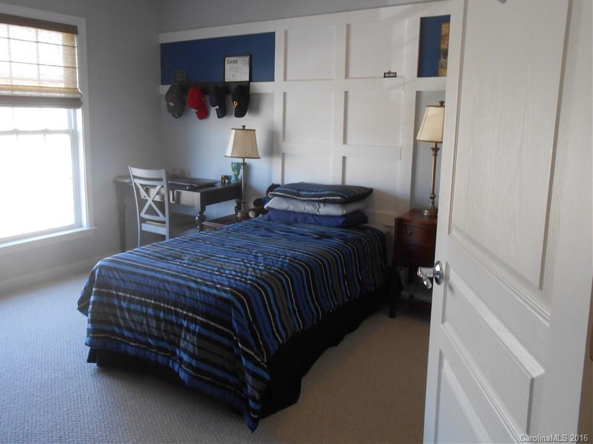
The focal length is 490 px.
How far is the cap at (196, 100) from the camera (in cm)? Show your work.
Edge pixels: (191, 86), (203, 119)
Physical span ≈ 32.4 cm
Apparent span = √((203 - 191)² + (119 - 86)²) = 35 px
Depth = focal length × physical span / apparent span = 490 × 32.4 / 35 = 453.6 cm
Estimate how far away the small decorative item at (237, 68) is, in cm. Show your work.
Edge pixels: (237, 55), (237, 82)
Physical span ≈ 23.0 cm
Apparent span = 82 - 55 = 27 px
Depth = focal length × physical span / apparent span = 490 × 23.0 / 27 = 417.4 cm
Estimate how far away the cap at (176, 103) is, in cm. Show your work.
Edge pixels: (175, 83), (175, 118)
Physical span ≈ 33.2 cm
Apparent span = 118 - 83 = 35 px
Depth = focal length × physical span / apparent span = 490 × 33.2 / 35 = 464.8 cm
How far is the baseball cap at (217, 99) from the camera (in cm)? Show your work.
Edge pixels: (218, 84), (218, 118)
Physical span ≈ 30.0 cm
Apparent span = 118 - 84 = 34 px
Depth = focal length × physical span / apparent span = 490 × 30.0 / 34 = 432.4 cm
